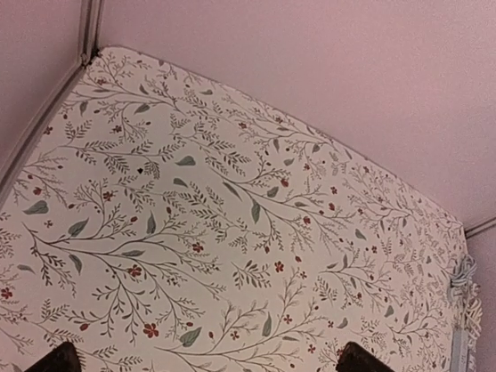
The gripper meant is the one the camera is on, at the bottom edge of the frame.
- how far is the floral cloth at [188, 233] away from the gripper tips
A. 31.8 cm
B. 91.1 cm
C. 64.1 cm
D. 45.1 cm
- A
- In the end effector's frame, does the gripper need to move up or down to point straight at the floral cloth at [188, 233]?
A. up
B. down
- B
